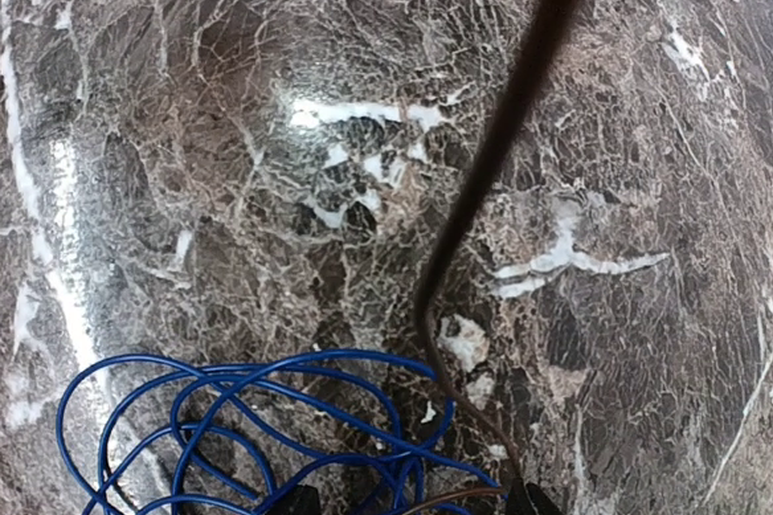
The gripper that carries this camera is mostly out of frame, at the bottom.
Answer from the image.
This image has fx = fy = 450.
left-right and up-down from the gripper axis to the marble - left: 4.7cm / up: 7.2cm
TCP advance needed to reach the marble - 5.9cm
